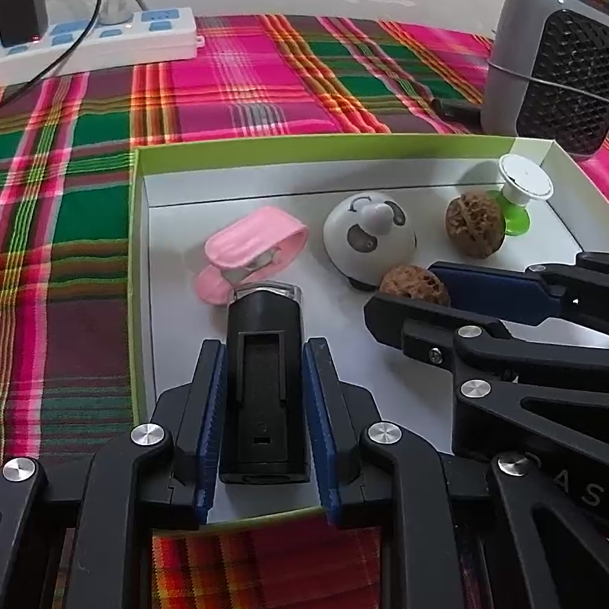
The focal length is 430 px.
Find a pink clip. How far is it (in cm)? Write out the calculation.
Location: (253, 248)
Endpoints: (194, 285), (299, 219)
Size in the image = sqrt((299 - 194)^2 + (285 - 219)^2) = 124 px
Physical size: about 4.8 cm
Distance = focal length * physical size / size in the image = 430 * 4.8 / 124 = 16.6 cm
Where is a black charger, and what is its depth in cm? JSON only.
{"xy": [19, 7], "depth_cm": 26.5}
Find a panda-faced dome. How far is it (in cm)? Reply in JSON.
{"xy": [369, 232], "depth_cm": 16.7}
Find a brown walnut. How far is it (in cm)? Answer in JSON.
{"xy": [412, 284], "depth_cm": 14.8}
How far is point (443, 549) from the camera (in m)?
0.05
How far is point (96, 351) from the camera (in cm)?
14.5
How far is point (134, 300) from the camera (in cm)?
12.4
